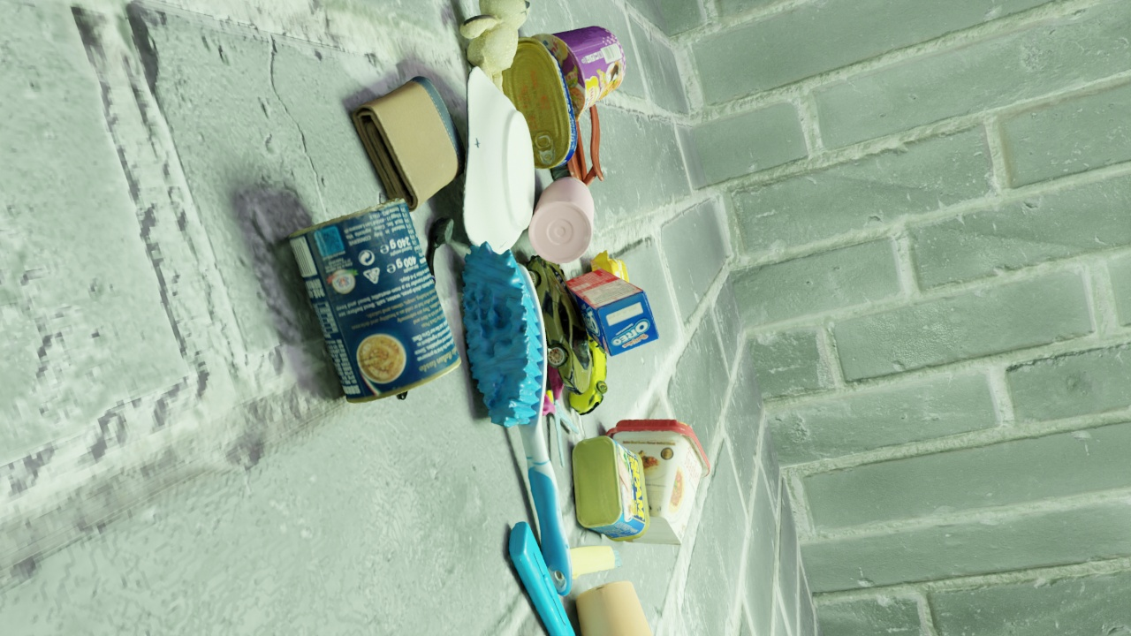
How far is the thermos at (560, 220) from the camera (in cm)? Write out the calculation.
Opposite edges: (562, 177), (562, 264)
Real span across the view ~ 9.7 cm
Span in pixels = 264 - 177 = 87 px
Focal length ~ 810 px
Depth = focal length * real span / span in pixels = 810 * 9.7 / 87 = 90.3 cm
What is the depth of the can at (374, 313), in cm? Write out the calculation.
Opposite edges: (338, 218), (404, 398)
Real span across the view ~ 11.9 cm
Span in pixels = sqrt((404 - 338)**2 + (398 - 218)**2) = 192 px
Depth = focal length * real span / span in pixels = 810 * 11.9 / 192 = 50.2 cm
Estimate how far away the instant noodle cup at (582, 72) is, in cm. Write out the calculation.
Opposite edges: (536, 35), (580, 114)
Real span across the view ~ 11.2 cm
Span in pixels = sqrt((580 - 536)**2 + (114 - 35)**2) = 90 px
Depth = focal length * real span / span in pixels = 810 * 11.2 / 90 = 100.8 cm
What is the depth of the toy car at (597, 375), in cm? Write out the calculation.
Opposite edges: (602, 348), (579, 414)
Real span across the view ~ 7.9 cm
Span in pixels = sqrt((602 - 579)**2 + (414 - 348)**2) = 70 px
Depth = focal length * real span / span in pixels = 810 * 7.9 / 70 = 91.4 cm
